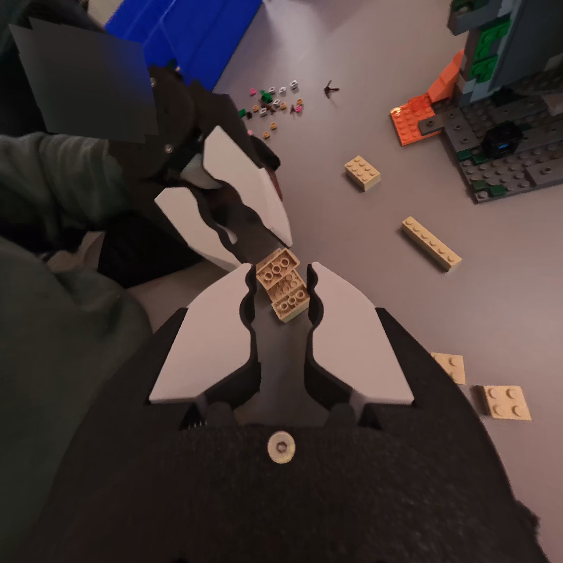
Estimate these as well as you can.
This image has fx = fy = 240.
Of the surface at 546,427 and the surface at 416,127, the one sitting further away is the surface at 416,127.
Of the surface at 458,547 and the surface at 537,29, the one sitting further away is the surface at 537,29.
Of the surface at 432,523 and the surface at 322,35, the one sitting further away is the surface at 322,35.
Taking depth into account, the surface at 432,523 and the surface at 258,294 are 186mm apart.
The surface at 546,427 and the surface at 537,29 sit about 255mm from each other.
